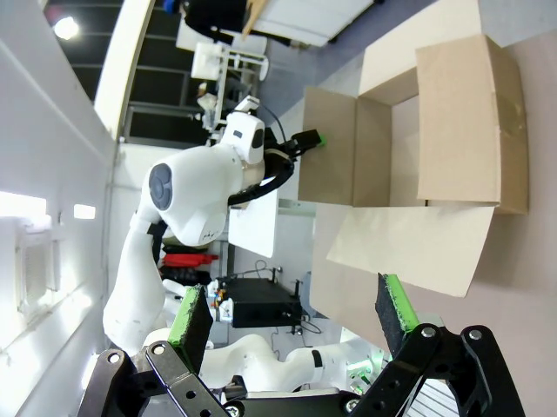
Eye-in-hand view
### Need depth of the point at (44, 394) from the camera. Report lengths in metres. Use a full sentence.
The distance from the camera to the point at (44, 394) is 2.11 meters.

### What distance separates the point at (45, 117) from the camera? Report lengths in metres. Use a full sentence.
From the lens, the point at (45, 117) is about 2.21 meters away.

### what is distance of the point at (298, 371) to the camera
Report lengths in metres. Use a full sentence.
Along the camera's viewing axis, the point at (298, 371) is 0.78 meters out.

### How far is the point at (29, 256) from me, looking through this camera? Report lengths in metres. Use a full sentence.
The camera sees the point at (29, 256) at a depth of 2.15 meters.

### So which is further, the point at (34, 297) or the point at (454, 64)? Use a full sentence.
Out of the point at (34, 297) and the point at (454, 64), the one further from the camera is the point at (34, 297).

